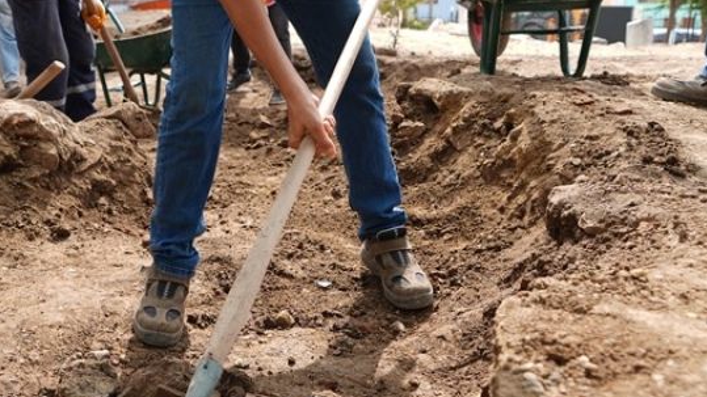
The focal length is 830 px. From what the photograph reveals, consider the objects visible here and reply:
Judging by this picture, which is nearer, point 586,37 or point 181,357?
point 181,357

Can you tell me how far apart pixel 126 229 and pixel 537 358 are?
2.02 meters

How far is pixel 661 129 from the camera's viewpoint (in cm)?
290

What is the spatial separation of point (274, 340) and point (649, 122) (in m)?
1.50

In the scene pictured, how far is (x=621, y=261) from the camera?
2.03 m

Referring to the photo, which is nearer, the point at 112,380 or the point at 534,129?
the point at 112,380

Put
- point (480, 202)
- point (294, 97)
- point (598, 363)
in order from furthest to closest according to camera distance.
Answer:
point (480, 202)
point (294, 97)
point (598, 363)

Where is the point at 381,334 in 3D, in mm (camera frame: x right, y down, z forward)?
(60, 371, 2331)

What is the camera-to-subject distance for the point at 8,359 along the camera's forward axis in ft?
6.44

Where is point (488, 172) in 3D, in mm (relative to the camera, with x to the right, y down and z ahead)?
(486, -102, 3323)

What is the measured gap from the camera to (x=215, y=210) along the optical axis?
11.2 ft

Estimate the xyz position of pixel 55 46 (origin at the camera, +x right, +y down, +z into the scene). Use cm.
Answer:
(-135, -69, 358)

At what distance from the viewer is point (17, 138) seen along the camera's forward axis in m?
2.98

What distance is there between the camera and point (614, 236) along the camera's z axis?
223 cm

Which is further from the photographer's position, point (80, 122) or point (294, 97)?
point (80, 122)

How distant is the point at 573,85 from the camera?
12.3 feet

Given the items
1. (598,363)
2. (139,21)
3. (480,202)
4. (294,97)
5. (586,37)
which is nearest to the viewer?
(598,363)

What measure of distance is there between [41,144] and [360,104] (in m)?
1.39

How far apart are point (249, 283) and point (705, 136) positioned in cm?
183

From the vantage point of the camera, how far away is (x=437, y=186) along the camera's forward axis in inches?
138

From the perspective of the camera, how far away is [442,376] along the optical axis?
2.06 meters

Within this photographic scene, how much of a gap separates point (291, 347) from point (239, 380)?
34 cm

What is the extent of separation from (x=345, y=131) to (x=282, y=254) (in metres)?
0.63
